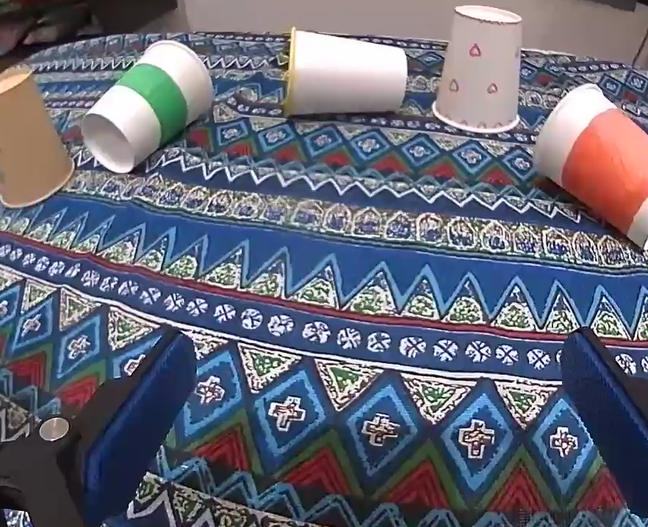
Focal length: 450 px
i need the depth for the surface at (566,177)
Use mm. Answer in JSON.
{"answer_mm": 242}
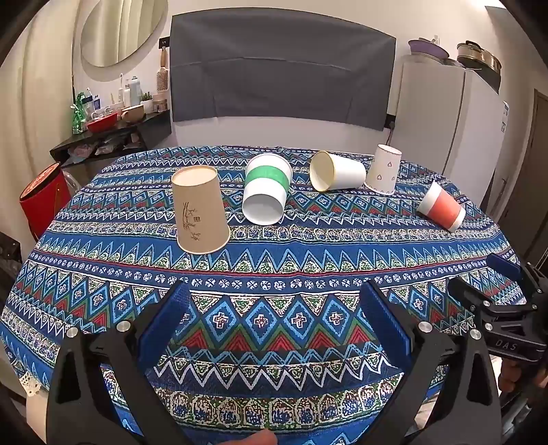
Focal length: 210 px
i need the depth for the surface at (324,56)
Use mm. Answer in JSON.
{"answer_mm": 773}
